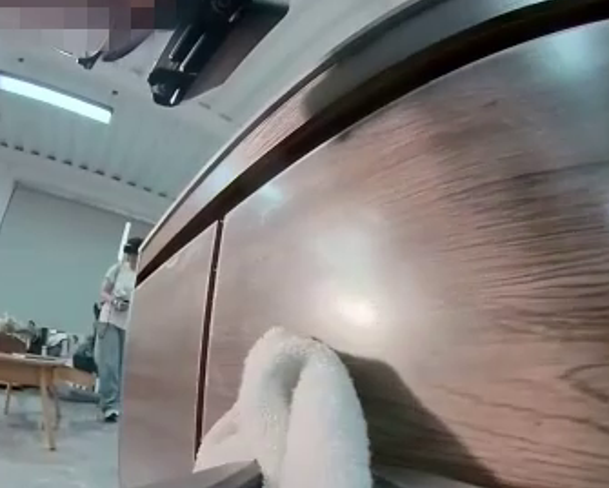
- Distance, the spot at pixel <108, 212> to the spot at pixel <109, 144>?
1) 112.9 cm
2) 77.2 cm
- 1
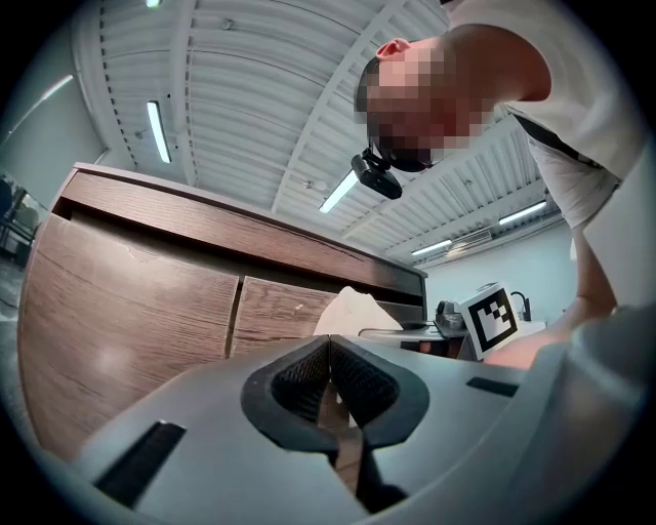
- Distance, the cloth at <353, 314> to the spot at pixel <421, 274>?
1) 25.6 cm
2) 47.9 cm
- 1
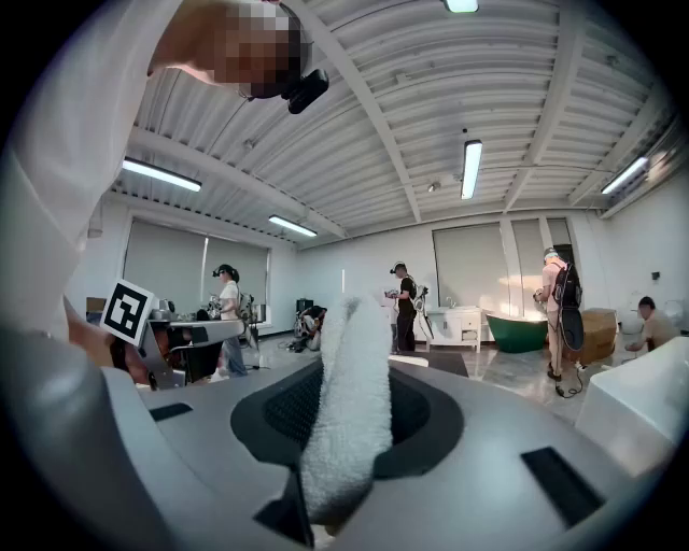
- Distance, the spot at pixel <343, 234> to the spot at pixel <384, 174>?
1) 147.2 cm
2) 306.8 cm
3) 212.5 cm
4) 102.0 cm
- 3
